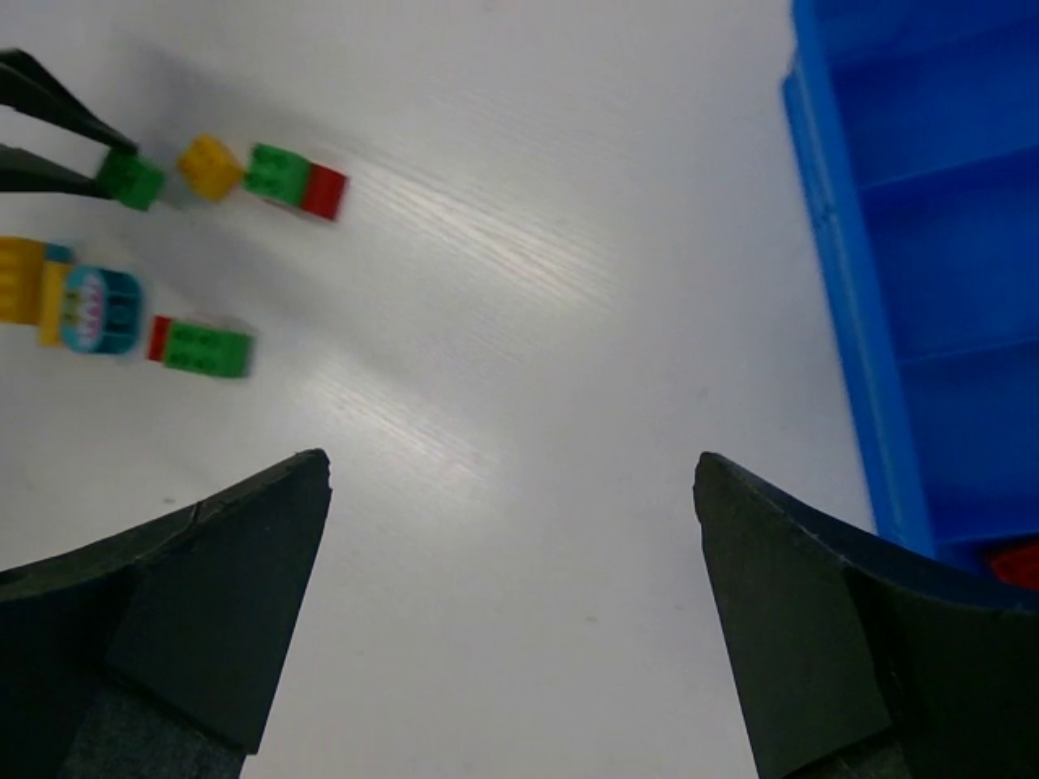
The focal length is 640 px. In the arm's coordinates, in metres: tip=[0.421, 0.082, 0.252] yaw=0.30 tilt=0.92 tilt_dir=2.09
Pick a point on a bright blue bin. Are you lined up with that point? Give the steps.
Bright blue bin: at (911, 96)
Where the gripper would land if it went straight down: (638, 424)
Error right in the picture: about 0.147 m
Error up in the picture: about 0.177 m
Picture right, in the arm's axes = (cos(yaw), sin(yaw)) = (cos(0.30), sin(0.30)) = (0.955, 0.296)
Picture up, in the arm's axes = (-sin(yaw), cos(yaw)) = (-0.296, 0.955)
Move = error right * picture right + error up * picture up = 0.147 * (0.955, 0.296) + 0.177 * (-0.296, 0.955) = (0.088, 0.213) m
Target = tip + move = (0.421, 0.082) + (0.088, 0.213) = (0.509, 0.295) m
Distance to move = sqrt(0.088^2 + 0.213^2) = 0.230 m
Lined up (within 0.02 m)? 0.230 >= 0.02, so no
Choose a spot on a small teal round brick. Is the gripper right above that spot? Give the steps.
Small teal round brick: at (103, 307)
Where the gripper would land if it went straight down: (638, 424)
Error right in the picture: about -0.371 m
Error up in the picture: about 0.080 m
Picture right, in the arm's axes = (cos(yaw), sin(yaw)) = (cos(0.30), sin(0.30)) = (0.955, 0.296)
Picture up, in the arm's axes = (-sin(yaw), cos(yaw)) = (-0.296, 0.955)
Move = error right * picture right + error up * picture up = -0.371 * (0.955, 0.296) + 0.080 * (-0.296, 0.955) = (-0.378, -0.033) m
Target = tip + move = (0.421, 0.082) + (-0.378, -0.033) = (0.043, 0.049) m
Distance to move = sqrt((-0.378)^2 + (-0.033)^2) = 0.379 m
Lined up (within 0.02 m)? 0.379 >= 0.02, so no
